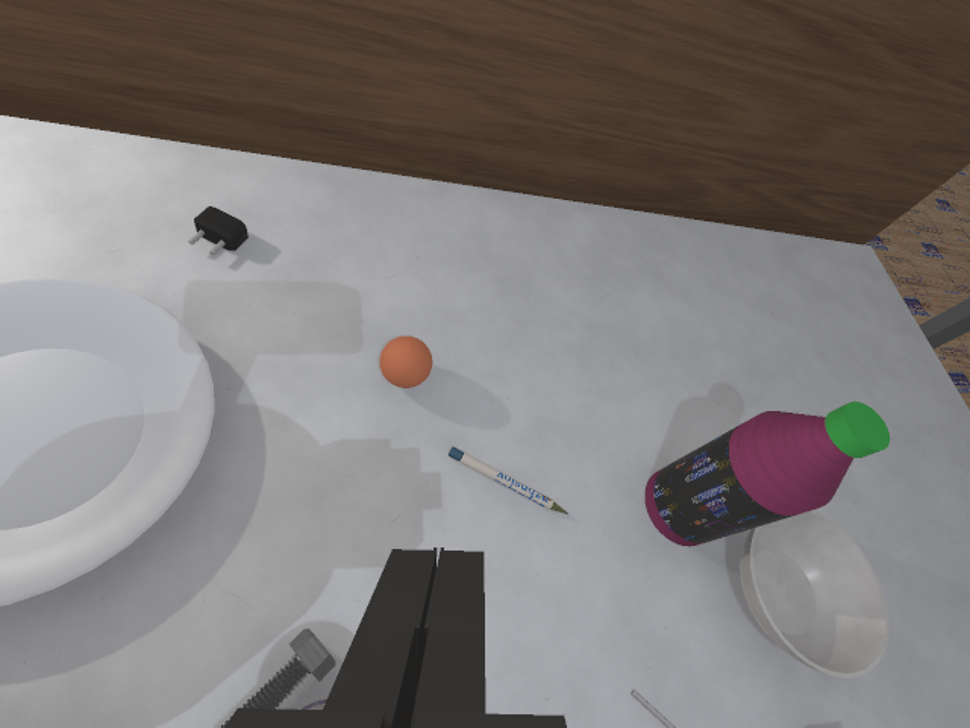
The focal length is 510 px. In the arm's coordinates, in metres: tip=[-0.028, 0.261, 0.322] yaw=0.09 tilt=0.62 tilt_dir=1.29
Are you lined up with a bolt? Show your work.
Bolt: at (296, 672)
Going straight down, the gripper lands at: (368, 631)
Offset right in the image ≈ -0.039 m
Offset up in the image ≈ -0.024 m
Image right, in the arm's axes = (cos(yaw), sin(yaw)) = (cos(0.09), sin(0.09)) = (0.996, 0.090)
Image up, in the arm's axes = (-sin(yaw), cos(yaw)) = (-0.090, 0.996)
Move = offset right · image right + offset up · image up = -0.039 · (0.996, 0.090) + (-0.024) · (-0.090, 0.996) = (-0.037, -0.027) m
New position = tip + move = (-0.028, 0.261) + (-0.037, -0.027) = (-0.065, 0.234) m
Distance to move = √((-0.037)² + (-0.027)²) = 0.046 m
Lined up (within 0.02 m)? 0.046 ≥ 0.02, so no
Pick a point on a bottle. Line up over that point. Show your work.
Bottle: at (761, 472)
Going straight down, the gripper lands at: (368, 631)
Offset right in the image ≈ 0.223 m
Offset up in the image ≈ 0.089 m
Image right, in the arm's axes = (cos(yaw), sin(yaw)) = (cos(0.09), sin(0.09)) = (0.996, 0.090)
Image up, in the arm's axes = (-sin(yaw), cos(yaw)) = (-0.090, 0.996)
Move = offset right · image right + offset up · image up = 0.223 · (0.996, 0.090) + 0.089 · (-0.090, 0.996) = (0.214, 0.109) m
New position = tip + move = (-0.028, 0.261) + (0.214, 0.109) = (0.186, 0.370) m
Distance to move = √(0.214² + 0.109²) = 0.240 m
Lined up already (within 0.02 m)? 0.240 ≥ 0.02, so no
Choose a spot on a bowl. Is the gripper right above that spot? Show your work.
Bowl: at (816, 595)
Going straight down, the gripper lands at: (368, 631)
Offset right in the image ≈ 0.367 m
Offset up in the image ≈ 0.036 m
Image right, in the arm's axes = (cos(yaw), sin(yaw)) = (cos(0.09), sin(0.09)) = (0.996, 0.090)
Image up, in the arm's axes = (-sin(yaw), cos(yaw)) = (-0.090, 0.996)
Move = offset right · image right + offset up · image up = 0.367 · (0.996, 0.090) + 0.036 · (-0.090, 0.996) = (0.362, 0.069) m
New position = tip + move = (-0.028, 0.261) + (0.362, 0.069) = (0.334, 0.330) m
Distance to move = √(0.362² + 0.069²) = 0.369 m
Lined up (within 0.02 m)? 0.369 ≥ 0.02, so no
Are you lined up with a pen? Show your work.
Pen: at (505, 480)
Going straight down, the gripper lands at: (368, 631)
Offset right in the image ≈ 0.092 m
Offset up in the image ≈ 0.107 m
Image right, in the arm's axes = (cos(yaw), sin(yaw)) = (cos(0.09), sin(0.09)) = (0.996, 0.090)
Image up, in the arm's axes = (-sin(yaw), cos(yaw)) = (-0.090, 0.996)
Move = offset right · image right + offset up · image up = 0.092 · (0.996, 0.090) + 0.107 · (-0.090, 0.996) = (0.082, 0.115) m
New position = tip + move = (-0.028, 0.261) + (0.082, 0.115) = (0.054, 0.376) m
Distance to move = √(0.082² + 0.115²) = 0.141 m
Lined up (within 0.02 m)? 0.141 ≥ 0.02, so no
